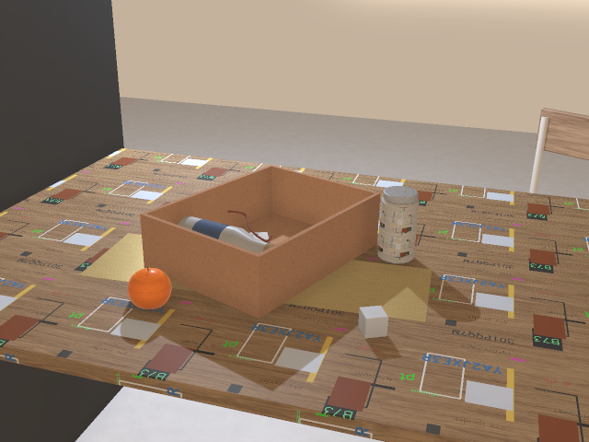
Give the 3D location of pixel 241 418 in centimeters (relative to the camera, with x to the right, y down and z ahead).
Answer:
(-17.1, 63.8, 217.5)

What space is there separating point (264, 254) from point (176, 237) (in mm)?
203

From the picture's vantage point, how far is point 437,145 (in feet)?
16.70

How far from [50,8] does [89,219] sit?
55.8 cm

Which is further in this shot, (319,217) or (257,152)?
(257,152)

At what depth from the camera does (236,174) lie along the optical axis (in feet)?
6.22

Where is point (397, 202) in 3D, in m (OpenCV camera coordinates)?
(0.203, -0.037, 1.331)

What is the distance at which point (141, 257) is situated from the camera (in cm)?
139.8

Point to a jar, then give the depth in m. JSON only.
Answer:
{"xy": [398, 225], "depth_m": 1.346}

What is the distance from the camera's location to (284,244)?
46.74 inches

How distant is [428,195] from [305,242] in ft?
2.06

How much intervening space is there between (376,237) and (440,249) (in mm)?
139

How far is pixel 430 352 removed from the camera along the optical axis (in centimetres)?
109.4

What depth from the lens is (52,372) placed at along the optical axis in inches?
74.96

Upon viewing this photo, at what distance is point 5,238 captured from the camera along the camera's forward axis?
1.47 meters

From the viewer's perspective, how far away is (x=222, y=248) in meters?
1.18

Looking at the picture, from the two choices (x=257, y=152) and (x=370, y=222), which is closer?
(x=370, y=222)

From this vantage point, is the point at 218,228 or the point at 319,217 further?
the point at 319,217
